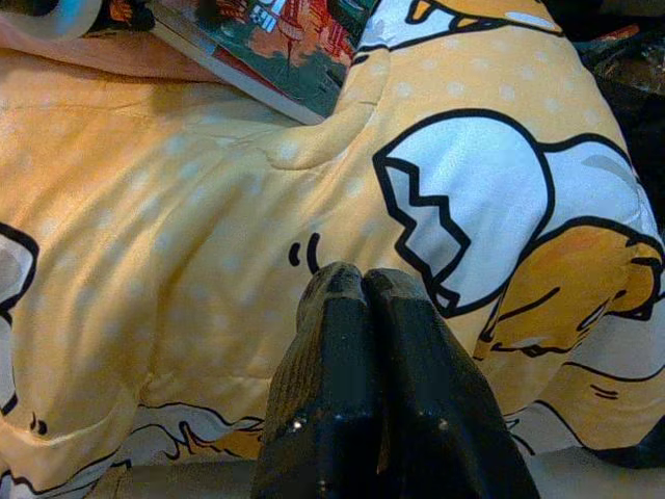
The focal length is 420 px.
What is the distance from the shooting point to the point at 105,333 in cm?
22.8

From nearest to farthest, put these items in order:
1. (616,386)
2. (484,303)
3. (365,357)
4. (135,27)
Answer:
(365,357), (135,27), (484,303), (616,386)

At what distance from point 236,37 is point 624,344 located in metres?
0.361

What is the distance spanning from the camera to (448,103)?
0.243m

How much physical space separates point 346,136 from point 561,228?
13.6 cm

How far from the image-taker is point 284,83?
238mm

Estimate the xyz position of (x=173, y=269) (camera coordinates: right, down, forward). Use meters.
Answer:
(-0.085, 0.010, 0.225)

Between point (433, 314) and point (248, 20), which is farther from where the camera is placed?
point (248, 20)

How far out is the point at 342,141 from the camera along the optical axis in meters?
0.234

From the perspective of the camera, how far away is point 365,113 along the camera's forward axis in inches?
9.49

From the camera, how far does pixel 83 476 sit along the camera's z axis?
311mm

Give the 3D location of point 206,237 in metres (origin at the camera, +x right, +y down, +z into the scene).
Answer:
(-0.067, -0.008, 0.225)

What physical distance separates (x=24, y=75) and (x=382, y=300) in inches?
11.87

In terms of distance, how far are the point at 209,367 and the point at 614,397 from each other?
1.193 ft

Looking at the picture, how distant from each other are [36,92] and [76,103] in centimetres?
2.9

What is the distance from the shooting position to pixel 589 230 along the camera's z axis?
0.828ft

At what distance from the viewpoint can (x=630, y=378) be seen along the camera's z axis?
36.3 cm

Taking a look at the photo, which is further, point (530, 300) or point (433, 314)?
point (530, 300)

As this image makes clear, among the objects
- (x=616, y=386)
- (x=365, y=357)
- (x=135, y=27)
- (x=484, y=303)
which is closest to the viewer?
(x=365, y=357)

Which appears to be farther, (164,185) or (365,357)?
(164,185)

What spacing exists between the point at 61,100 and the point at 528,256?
29.6cm

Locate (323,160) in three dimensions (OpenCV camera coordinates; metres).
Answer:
(-0.005, -0.050, 0.230)

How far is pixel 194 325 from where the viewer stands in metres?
0.250
